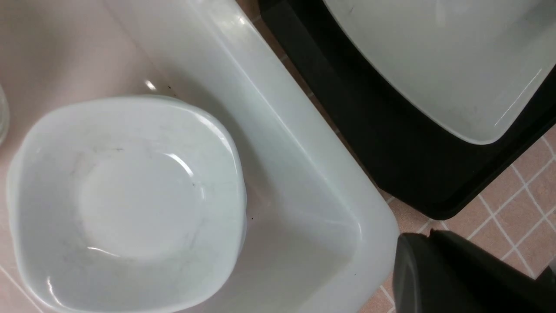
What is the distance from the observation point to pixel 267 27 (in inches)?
12.52

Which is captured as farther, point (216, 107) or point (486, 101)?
point (486, 101)

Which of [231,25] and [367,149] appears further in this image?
[367,149]

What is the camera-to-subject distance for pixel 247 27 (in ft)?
0.604

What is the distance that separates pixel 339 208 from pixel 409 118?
0.196 m

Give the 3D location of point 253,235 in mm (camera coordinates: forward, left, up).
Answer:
(310, 21, -59)

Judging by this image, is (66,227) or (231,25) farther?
(66,227)

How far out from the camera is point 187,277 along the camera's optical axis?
0.240 meters

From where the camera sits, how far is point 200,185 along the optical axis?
0.838ft

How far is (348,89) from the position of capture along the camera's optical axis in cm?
35.0

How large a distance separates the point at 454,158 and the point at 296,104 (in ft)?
0.788

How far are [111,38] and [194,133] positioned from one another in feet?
0.409

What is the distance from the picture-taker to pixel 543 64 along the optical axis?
39.8cm

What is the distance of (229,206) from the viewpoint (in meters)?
0.245

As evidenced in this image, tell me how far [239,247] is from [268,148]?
6.3 centimetres

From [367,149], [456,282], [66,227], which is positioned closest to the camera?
[456,282]

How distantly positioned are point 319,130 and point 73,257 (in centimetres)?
16.2

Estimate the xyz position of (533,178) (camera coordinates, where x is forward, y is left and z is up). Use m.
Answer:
(0.397, -0.256, -0.017)

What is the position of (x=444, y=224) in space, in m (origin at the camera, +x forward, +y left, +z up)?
(0.367, -0.154, -0.059)

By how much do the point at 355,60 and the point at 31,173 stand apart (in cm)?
26.4

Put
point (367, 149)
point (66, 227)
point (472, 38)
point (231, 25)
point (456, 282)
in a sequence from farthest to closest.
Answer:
point (472, 38) > point (367, 149) > point (66, 227) > point (231, 25) > point (456, 282)

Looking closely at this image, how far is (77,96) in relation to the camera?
296 mm

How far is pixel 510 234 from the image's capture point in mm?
386
